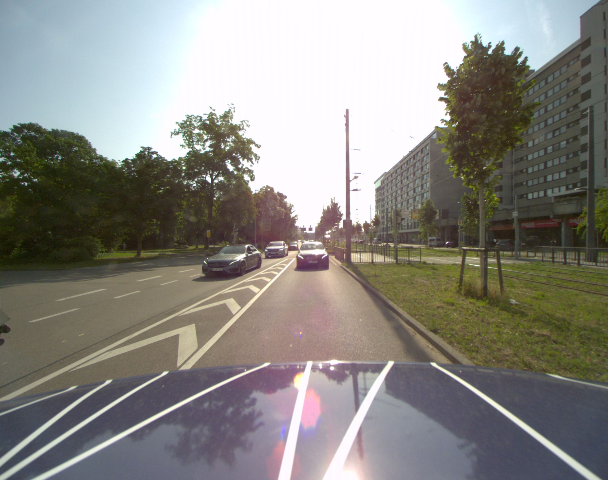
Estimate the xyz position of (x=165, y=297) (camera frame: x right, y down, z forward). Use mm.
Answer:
(-4321, 1812, 7622)

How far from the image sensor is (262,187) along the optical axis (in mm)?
45437

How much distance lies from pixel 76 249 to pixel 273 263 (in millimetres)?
17908

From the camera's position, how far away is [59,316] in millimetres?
6095

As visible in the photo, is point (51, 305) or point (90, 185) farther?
point (90, 185)

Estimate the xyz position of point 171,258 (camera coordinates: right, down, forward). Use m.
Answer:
(-13.82, 1.90, 25.58)

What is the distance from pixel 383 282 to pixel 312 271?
4.77 meters

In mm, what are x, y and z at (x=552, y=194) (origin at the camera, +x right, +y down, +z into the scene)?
(41161, -7572, 38589)

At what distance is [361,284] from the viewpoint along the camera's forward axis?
7.84 meters

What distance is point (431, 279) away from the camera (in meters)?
9.14

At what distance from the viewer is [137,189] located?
24.1 m

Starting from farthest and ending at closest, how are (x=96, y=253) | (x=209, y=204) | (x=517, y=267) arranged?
(x=209, y=204) → (x=96, y=253) → (x=517, y=267)

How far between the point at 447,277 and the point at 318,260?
6.30 m

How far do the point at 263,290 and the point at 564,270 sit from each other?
14.7 m

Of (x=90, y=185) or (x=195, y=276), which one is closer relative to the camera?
(x=195, y=276)

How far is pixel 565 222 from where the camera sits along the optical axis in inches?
1274

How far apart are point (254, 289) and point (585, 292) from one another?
10246mm

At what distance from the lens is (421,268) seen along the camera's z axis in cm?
1254

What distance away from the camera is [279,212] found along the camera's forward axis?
46104 millimetres

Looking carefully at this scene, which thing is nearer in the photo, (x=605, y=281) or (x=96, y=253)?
(x=605, y=281)

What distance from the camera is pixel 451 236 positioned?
68.4 m

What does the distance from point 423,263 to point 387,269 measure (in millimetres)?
3095

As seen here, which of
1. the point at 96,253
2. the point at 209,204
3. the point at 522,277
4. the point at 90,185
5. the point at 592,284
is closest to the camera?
the point at 592,284
